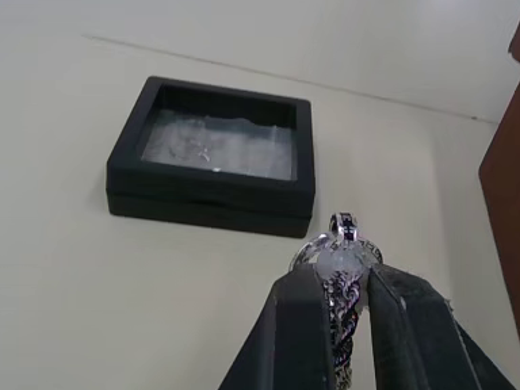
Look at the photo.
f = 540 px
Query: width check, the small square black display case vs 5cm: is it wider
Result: yep
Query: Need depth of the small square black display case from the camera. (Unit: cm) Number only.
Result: 17.2
